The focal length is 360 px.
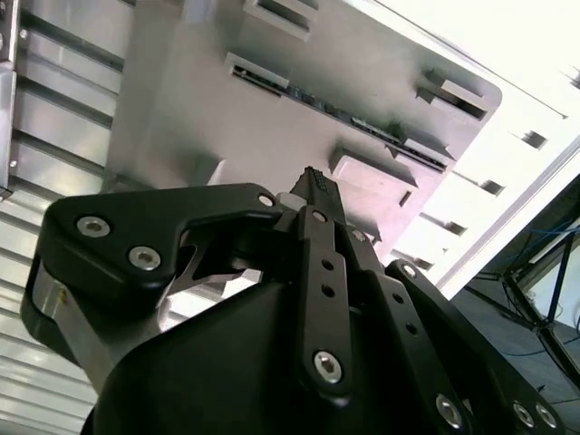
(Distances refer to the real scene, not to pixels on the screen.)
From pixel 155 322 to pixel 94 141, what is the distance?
214mm

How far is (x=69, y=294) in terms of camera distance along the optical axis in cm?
7.4

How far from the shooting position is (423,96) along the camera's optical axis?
0.208 m

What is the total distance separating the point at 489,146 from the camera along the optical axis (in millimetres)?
234

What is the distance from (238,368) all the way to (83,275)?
37 millimetres

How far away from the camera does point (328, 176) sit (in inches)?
9.61

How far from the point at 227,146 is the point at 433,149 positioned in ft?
0.423

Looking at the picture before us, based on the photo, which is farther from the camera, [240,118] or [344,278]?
[240,118]

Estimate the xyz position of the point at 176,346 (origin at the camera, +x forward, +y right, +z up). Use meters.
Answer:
(0.064, -0.020, -0.024)

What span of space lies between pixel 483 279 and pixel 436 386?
1305mm

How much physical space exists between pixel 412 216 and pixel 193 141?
0.161 meters

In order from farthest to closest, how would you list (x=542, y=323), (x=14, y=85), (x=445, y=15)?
(x=542, y=323)
(x=14, y=85)
(x=445, y=15)

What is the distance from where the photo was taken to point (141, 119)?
23.2 cm

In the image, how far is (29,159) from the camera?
257 mm

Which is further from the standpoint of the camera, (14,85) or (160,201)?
(14,85)

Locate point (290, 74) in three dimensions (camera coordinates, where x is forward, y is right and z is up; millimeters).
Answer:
(211, 1, 83)

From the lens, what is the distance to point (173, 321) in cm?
33.8

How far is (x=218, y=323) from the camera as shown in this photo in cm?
7.3

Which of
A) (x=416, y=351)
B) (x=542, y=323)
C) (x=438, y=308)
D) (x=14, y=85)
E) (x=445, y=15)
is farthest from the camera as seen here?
(x=542, y=323)

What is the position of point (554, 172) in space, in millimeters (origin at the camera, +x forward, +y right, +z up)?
(242, 181, 29)

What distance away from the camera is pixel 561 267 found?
1071 millimetres

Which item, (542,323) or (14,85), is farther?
(542,323)

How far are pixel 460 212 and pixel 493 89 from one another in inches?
3.52
